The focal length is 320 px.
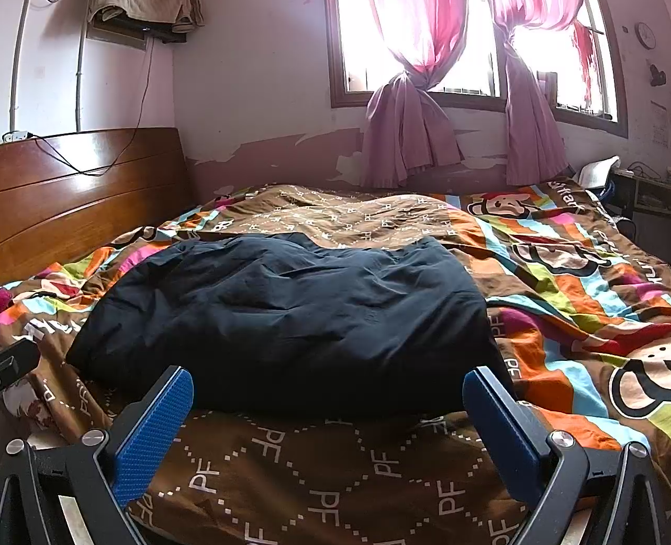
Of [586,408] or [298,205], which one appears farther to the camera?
[298,205]

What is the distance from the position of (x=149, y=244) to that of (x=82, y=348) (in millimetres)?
639

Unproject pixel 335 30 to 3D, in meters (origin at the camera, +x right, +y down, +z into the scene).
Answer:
(0.014, -1.233, 1.301)

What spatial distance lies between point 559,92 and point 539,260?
52.36 inches

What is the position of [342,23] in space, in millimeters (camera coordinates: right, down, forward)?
(47, -1279, 1287)

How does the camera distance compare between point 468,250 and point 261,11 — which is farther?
point 261,11

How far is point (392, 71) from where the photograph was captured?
1370 millimetres

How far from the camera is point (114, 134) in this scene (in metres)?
1.059

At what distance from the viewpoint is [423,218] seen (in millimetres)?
837

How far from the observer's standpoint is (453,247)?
636 millimetres

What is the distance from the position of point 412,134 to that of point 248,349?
1.383 meters

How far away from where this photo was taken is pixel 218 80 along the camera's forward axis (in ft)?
4.828

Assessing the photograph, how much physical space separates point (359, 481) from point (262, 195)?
120.5 cm

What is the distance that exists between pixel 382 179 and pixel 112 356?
138.1cm

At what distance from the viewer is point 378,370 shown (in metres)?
0.262

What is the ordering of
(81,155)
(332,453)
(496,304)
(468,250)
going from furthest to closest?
(81,155) > (468,250) > (496,304) > (332,453)

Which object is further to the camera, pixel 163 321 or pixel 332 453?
pixel 163 321

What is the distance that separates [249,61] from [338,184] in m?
0.855

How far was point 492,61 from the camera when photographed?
1288 mm

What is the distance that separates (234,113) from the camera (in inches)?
60.46

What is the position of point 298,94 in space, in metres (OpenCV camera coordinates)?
(-0.182, -0.916, 1.466)

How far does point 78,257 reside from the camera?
0.885 metres

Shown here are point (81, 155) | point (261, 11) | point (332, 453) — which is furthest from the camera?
point (261, 11)
